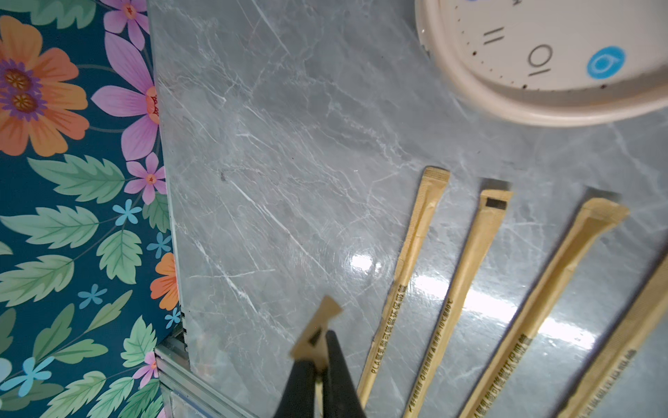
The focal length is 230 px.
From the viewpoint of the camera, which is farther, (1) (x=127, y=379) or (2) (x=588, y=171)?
(1) (x=127, y=379)

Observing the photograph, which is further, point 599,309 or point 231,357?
point 231,357

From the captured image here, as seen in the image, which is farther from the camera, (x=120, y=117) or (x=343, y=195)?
(x=120, y=117)

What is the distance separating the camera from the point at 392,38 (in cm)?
14.1

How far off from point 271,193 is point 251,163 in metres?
0.031

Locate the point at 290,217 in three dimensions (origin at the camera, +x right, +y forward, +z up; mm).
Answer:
(-29, 205, -7)

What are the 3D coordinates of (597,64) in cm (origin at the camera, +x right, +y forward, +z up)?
(10.9, 9.2, 5.4)

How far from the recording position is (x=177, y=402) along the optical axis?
0.390 metres

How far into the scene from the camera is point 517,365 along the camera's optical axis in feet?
0.523

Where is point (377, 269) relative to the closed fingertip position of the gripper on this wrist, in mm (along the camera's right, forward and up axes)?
(42, 89, 6)

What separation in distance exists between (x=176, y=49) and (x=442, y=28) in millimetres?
219

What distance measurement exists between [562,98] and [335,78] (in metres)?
0.118

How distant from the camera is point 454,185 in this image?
0.484 feet

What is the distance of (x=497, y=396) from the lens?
17.0 cm

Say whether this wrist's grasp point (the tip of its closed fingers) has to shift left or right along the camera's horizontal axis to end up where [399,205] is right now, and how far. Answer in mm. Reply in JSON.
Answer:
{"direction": "right", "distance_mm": 53}

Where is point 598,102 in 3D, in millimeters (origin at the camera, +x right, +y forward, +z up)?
(111, 94, 40)

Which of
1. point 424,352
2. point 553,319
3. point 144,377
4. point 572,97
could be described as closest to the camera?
point 572,97

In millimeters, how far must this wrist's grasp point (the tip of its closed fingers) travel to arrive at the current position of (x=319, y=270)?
111

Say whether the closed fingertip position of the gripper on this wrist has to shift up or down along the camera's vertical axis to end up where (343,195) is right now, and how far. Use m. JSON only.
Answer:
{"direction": "up", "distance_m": 0.060}

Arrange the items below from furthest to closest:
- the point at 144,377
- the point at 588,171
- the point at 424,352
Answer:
the point at 144,377, the point at 424,352, the point at 588,171

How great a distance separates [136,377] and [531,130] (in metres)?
0.550

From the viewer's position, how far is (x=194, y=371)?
0.346m

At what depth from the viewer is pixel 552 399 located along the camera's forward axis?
15.6 centimetres

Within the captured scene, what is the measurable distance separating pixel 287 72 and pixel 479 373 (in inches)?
9.90

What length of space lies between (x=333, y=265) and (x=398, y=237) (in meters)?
0.060

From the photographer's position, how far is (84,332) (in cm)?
28.9

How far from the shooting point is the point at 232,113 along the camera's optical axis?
0.202 m
